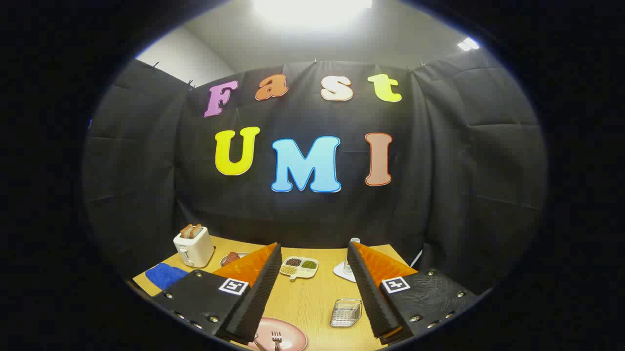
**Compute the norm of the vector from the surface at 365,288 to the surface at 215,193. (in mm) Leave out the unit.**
881

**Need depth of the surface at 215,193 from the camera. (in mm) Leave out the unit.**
729

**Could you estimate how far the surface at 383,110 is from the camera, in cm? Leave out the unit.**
73.0

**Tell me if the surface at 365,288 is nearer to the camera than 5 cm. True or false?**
False.

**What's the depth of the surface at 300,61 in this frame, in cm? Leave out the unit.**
72.3

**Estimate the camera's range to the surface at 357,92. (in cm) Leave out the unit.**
72.9

